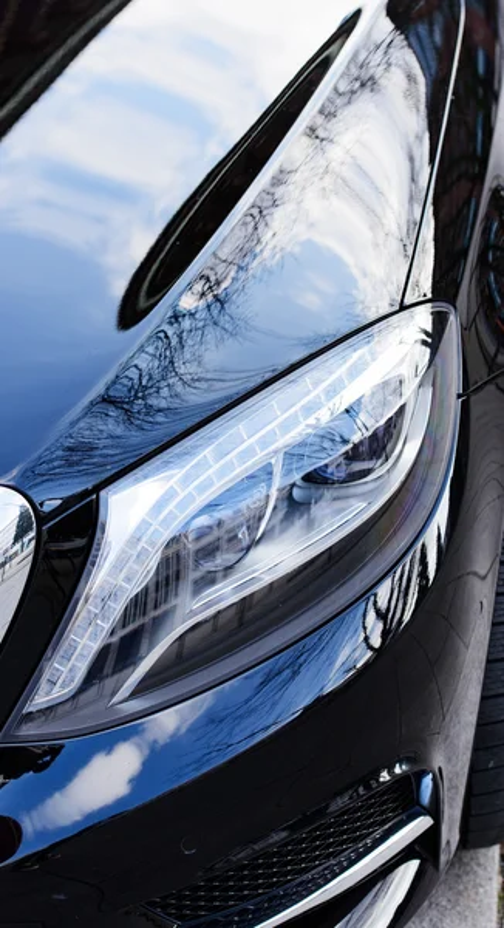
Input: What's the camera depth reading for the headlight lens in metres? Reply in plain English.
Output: Relative to the camera, the headlight lens sits at a depth of 1.62 metres.
